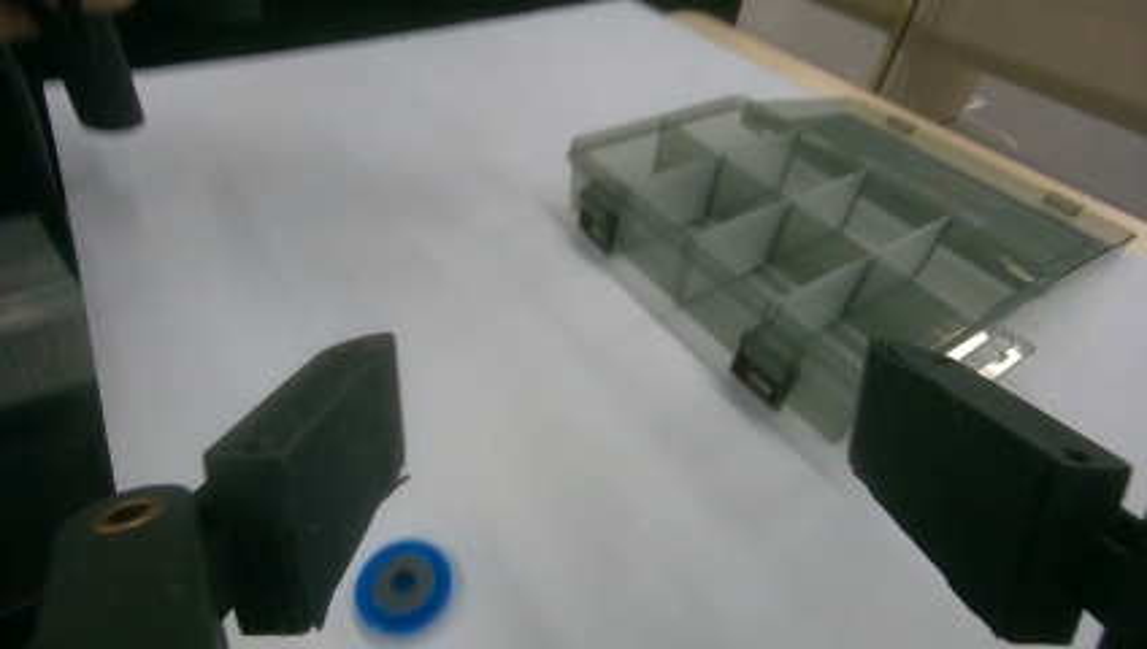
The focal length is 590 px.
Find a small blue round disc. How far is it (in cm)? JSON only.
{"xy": [404, 577], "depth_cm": 18.7}
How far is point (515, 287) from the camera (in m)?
0.287
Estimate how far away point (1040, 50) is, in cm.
102.5
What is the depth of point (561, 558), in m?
0.196
